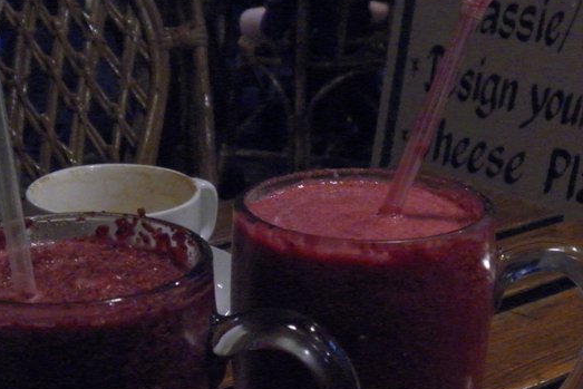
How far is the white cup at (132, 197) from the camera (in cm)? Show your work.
Opposite edges: (27, 187), (218, 217)
True span: about 10.2 cm
Apparent span = sqrt((218 - 27)^2 + (217 - 187)^2) = 193 px
Focal length: about 1150 px
Distance from the camera = focal length * true span / apparent span = 1150 * 10.2 / 193 = 60.8 cm
